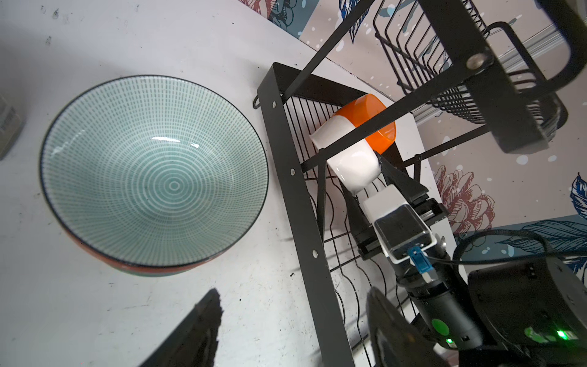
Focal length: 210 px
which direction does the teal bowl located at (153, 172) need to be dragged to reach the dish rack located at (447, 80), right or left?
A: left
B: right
B
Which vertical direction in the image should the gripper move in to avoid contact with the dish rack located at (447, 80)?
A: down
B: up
A
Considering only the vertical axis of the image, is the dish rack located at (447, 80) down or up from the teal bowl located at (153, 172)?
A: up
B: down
A
